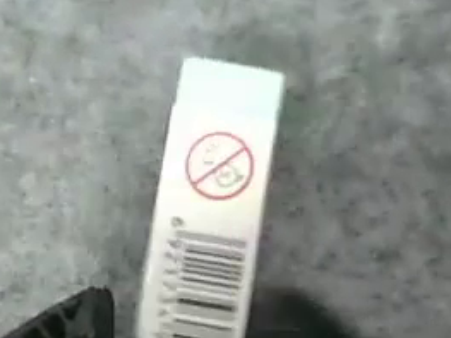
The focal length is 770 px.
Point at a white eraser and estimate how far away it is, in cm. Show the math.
Pixel: (213, 223)
Edges: (146, 258), (255, 275)
Span in pixels = √((255 − 146)² + (275 − 258)²) = 110 px
True span ≈ 1.6 cm
Depth = focal length × true span / span in pixels = 770 × 1.6 / 110 = 11.2 cm
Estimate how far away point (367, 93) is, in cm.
12.3
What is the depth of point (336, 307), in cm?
12.1
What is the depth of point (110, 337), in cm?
11.7
